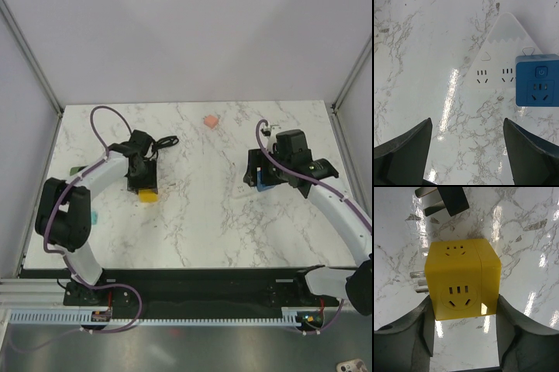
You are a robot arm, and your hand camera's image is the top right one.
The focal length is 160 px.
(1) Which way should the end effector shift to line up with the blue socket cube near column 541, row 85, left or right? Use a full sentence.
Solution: For alignment with the blue socket cube near column 541, row 85, the direction of travel is right.
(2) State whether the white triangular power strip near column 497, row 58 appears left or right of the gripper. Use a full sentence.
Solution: The white triangular power strip near column 497, row 58 lies to the gripper's right.
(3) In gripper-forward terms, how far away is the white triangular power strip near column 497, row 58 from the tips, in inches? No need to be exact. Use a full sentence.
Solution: Along the tool axis, the white triangular power strip near column 497, row 58 sits beyond the tool tip by 5 inches.
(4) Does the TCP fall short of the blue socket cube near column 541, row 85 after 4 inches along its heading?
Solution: no
